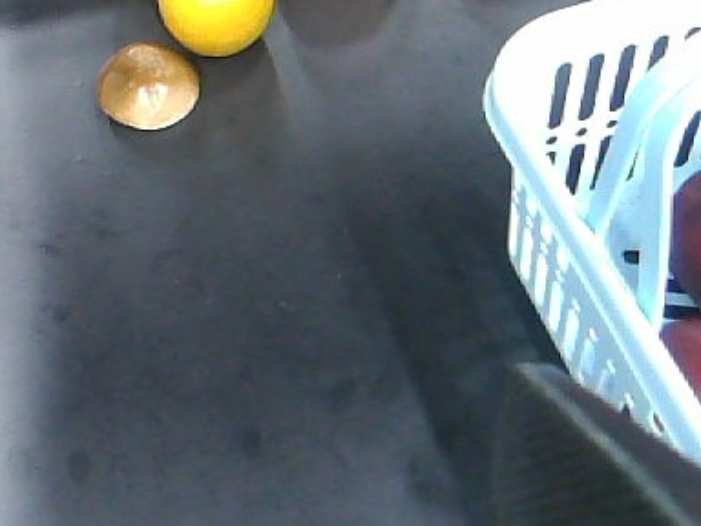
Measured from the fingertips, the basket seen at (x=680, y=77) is 0.265 metres away.
